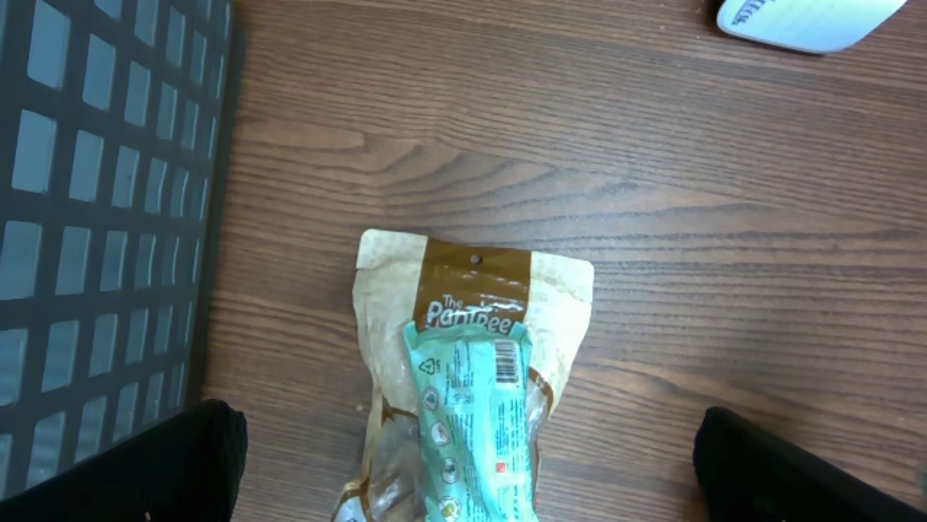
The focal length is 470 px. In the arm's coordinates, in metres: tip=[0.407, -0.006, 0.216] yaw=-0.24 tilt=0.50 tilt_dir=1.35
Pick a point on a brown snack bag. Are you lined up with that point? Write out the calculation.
Brown snack bag: at (436, 283)
Spot straight below the gripper: (465, 332)
Gap right in the image ≈ -0.018 m
Gap up in the image ≈ 0.028 m
Image right, in the arm's axes = (cos(yaw), sin(yaw)) = (cos(-0.24), sin(-0.24)) = (0.971, -0.238)
Image up, in the arm's axes = (-sin(yaw), cos(yaw)) = (0.238, 0.971)
Move = gap right × image right + gap up × image up = -0.018 × (0.971, -0.238) + 0.028 × (0.238, 0.971) = (-0.011, 0.031) m
Goal = tip + move = (0.407, -0.006) + (-0.011, 0.031) = (0.396, 0.025) m
Distance to move = √((-0.011)² + 0.031²) = 0.033 m
Lined up (within 0.02 m)? 0.033 ≥ 0.02, so no
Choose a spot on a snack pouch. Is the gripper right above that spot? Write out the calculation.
Snack pouch: at (510, 295)
Spot straight below the gripper: (465, 332)
Gap right in the image ≈ 0.028 m
Gap up in the image ≈ 0.021 m
Image right, in the arm's axes = (cos(yaw), sin(yaw)) = (cos(-0.24), sin(-0.24)) = (0.971, -0.238)
Image up, in the arm's axes = (-sin(yaw), cos(yaw)) = (0.238, 0.971)
Move = gap right × image right + gap up × image up = 0.028 × (0.971, -0.238) + 0.021 × (0.238, 0.971) = (0.032, 0.014) m
Goal = tip + move = (0.407, -0.006) + (0.032, 0.014) = (0.439, 0.008) m
Distance to move = √(0.032² + 0.014²) = 0.035 m
Lined up (within 0.02 m)? 0.035 ≥ 0.02, so no
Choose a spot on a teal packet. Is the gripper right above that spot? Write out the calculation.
Teal packet: at (468, 360)
Spot straight below the gripper: (465, 332)
Gap right in the image ≈ 0.003 m
Gap up in the image ≈ -0.015 m
Image right, in the arm's axes = (cos(yaw), sin(yaw)) = (cos(-0.24), sin(-0.24)) = (0.971, -0.238)
Image up, in the arm's axes = (-sin(yaw), cos(yaw)) = (0.238, 0.971)
Move = gap right × image right + gap up × image up = 0.003 × (0.971, -0.238) + (-0.015) × (0.238, 0.971) = (-0.001, -0.015) m
Goal = tip + move = (0.407, -0.006) + (-0.001, -0.015) = (0.406, -0.021) m
Distance to move = √((-0.001)² + (-0.015)²) = 0.015 m
Lined up (within 0.02 m)? 0.015 < 0.02, so yes
